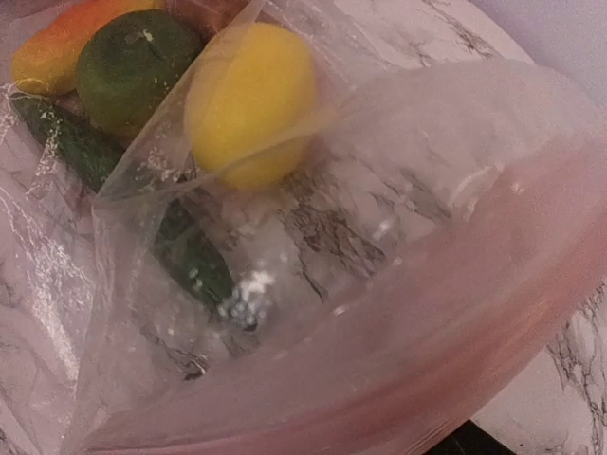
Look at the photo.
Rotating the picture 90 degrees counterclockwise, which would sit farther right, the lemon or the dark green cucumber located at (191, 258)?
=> the dark green cucumber
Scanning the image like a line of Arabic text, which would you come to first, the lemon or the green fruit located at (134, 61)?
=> the lemon
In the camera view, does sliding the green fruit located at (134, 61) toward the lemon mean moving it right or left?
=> right
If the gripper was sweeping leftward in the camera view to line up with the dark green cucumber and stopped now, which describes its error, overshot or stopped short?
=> stopped short
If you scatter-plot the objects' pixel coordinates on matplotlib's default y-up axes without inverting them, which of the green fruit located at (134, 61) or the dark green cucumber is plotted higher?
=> the dark green cucumber
